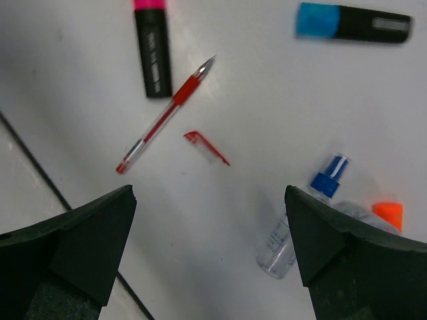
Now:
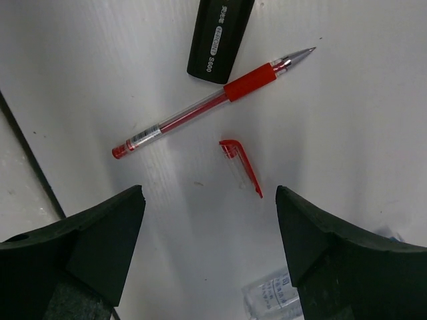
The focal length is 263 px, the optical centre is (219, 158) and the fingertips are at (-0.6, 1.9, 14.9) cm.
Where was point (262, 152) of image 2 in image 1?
[215, 132]
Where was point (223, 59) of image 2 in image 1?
[164, 81]
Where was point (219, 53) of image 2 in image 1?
[160, 78]
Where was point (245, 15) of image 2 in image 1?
[166, 52]
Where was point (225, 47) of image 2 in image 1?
[162, 74]
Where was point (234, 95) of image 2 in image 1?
[180, 100]
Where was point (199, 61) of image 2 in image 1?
[149, 87]
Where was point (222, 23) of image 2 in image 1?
[155, 61]
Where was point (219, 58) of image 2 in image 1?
[162, 81]
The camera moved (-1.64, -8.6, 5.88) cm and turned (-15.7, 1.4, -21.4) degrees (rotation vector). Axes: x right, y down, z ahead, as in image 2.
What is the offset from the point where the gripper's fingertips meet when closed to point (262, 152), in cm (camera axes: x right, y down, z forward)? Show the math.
Match in image 1: (215, 132)
Lens distortion: small
With the camera's turn undone = (215, 132) rotated by (15.7, -1.4, 21.4) degrees = (233, 56)
Shift in y = 56 - 152 = -96 px
Pixels from centre = 56 - 158 = -102 px
Depth = (focal length · move down - pixels from centre · move ahead) / shift = (263 · (-8.6) - (-102) · 5.88) / (-96) = (-2261.8 - (-599.76)) / (-96) = -1662.04 / (-96) = 17.3 cm
Right of the camera = (x - centre x) · depth / focal length = (262 - 219) · 17.3 / 263 = 2.8 cm
Down from the camera = (y - centre y) · depth / focal length = (152 - 158) · 17.3 / 263 = -0.4 cm
Offset = (right, down, depth) - fingertips = (2.8, -0.4, 17.3) - (-0.6, 1.9, 14.9) = (3.4, -2.3, 2.4) cm
Between the fingers? no
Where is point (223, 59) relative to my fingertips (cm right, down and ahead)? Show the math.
Match in image 1: (164, 81)
Lens distortion: small
With the camera's turn undone = (164, 81) rotated by (15.7, -1.4, 21.4) degrees = (200, -25)
Shift in y = -25 - 59 = -84 px
Pixels from centre = -25 - 158 = -183 px
Depth = (focal length · move down - pixels from centre · move ahead) / shift = (263 · (-8.6) - (-183) · 5.88) / (-84) = (-2261.8 - (-1076.04)) / (-84) = -1185.76 / (-84) = 14.1 cm
Right of the camera = (x - centre x) · depth / focal length = (223 - 219) · 14.1 / 263 = 0.2 cm
Down from the camera = (y - centre y) · depth / focal length = (59 - 158) · 14.1 / 263 = -5.3 cm
Offset = (right, down, depth) - fingertips = (0.2, -5.3, 14.1) - (-0.6, 1.9, 14.9) = (0.8, -7.2, -0.8) cm
Between the fingers? no
